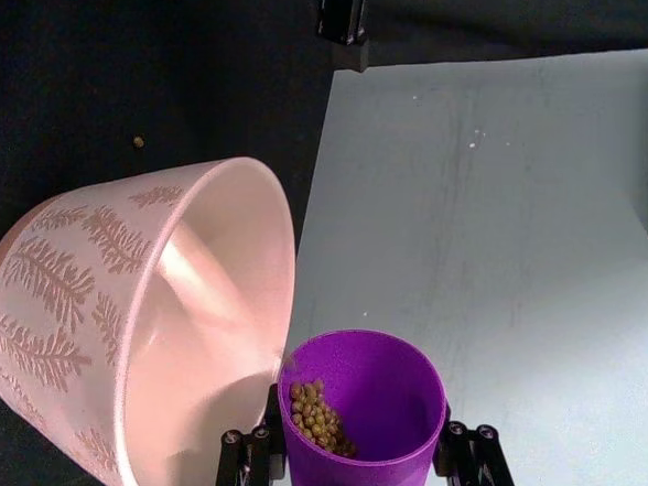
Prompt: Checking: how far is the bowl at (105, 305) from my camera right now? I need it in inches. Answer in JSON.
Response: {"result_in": 4.7}

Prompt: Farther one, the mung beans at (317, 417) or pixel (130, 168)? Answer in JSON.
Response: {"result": "pixel (130, 168)"}

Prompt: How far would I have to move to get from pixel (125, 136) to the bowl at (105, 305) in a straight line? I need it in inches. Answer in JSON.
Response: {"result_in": 4.7}

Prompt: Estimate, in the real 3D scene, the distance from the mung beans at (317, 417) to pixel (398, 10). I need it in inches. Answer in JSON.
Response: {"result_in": 29.2}

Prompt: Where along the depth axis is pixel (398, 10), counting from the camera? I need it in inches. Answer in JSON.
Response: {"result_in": 28.7}

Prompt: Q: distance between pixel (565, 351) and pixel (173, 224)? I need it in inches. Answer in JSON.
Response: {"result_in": 27.8}

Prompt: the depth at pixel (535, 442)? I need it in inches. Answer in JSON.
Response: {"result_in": 25.7}

